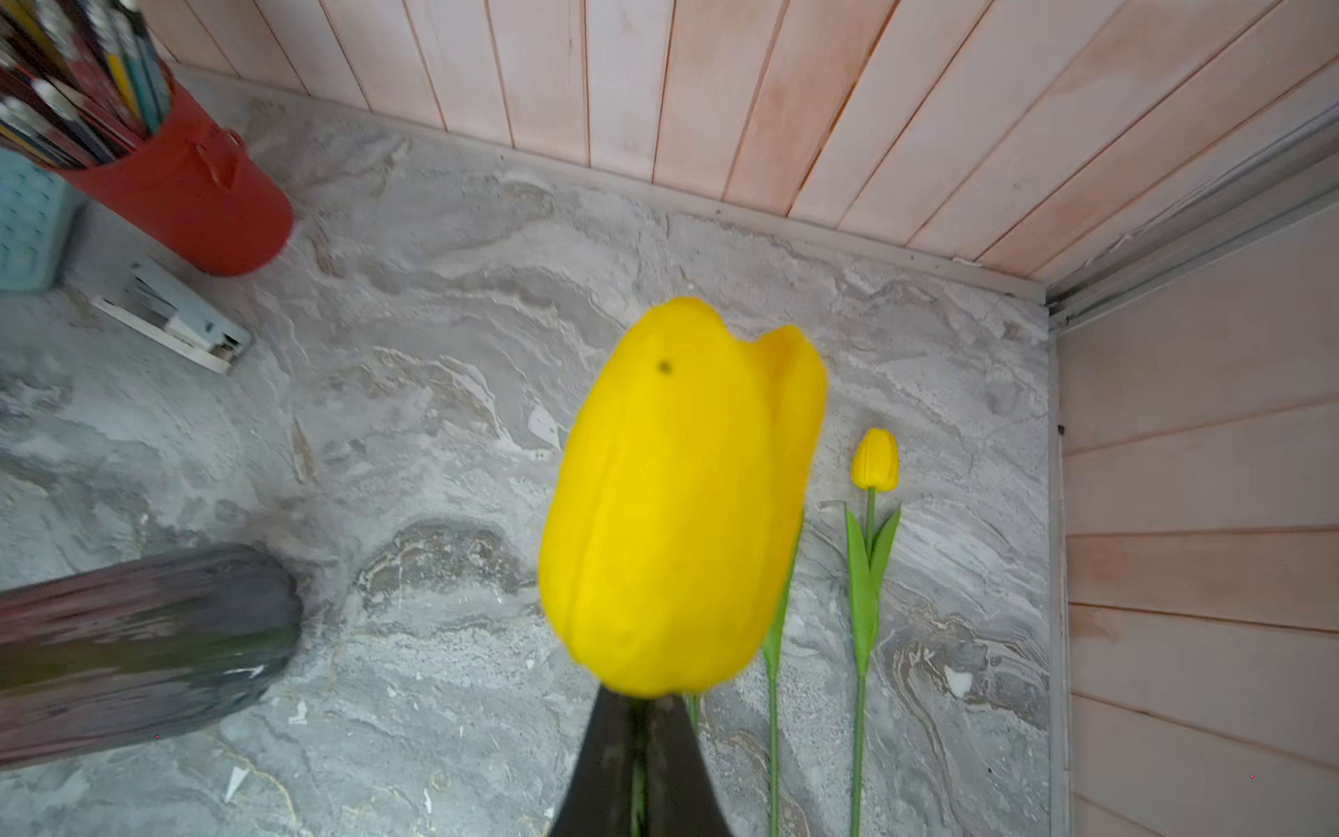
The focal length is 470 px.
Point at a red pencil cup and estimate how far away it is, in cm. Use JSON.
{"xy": [188, 187], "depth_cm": 32.0}
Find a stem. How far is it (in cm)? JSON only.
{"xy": [858, 777], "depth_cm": 32.5}
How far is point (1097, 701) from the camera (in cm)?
37.7
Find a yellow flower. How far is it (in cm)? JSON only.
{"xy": [876, 455], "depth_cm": 36.0}
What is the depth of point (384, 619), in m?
0.337
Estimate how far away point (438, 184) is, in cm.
43.2
